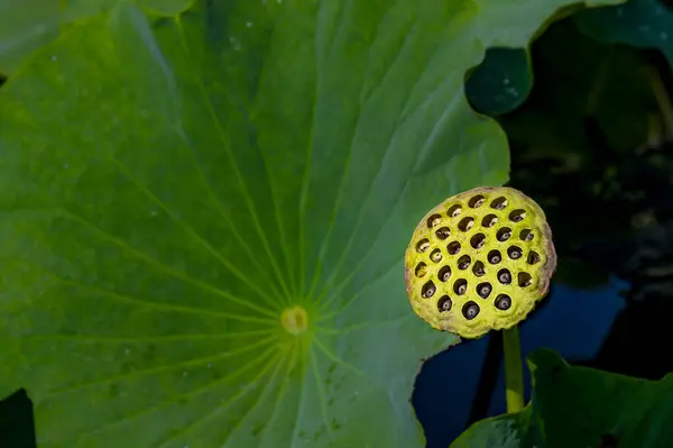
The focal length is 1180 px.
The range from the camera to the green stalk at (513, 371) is 777mm.
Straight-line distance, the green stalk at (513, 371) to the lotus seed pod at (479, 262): 121mm.
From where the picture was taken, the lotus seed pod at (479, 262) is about 688mm away.
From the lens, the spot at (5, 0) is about 941mm away.
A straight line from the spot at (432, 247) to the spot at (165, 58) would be 240mm long.
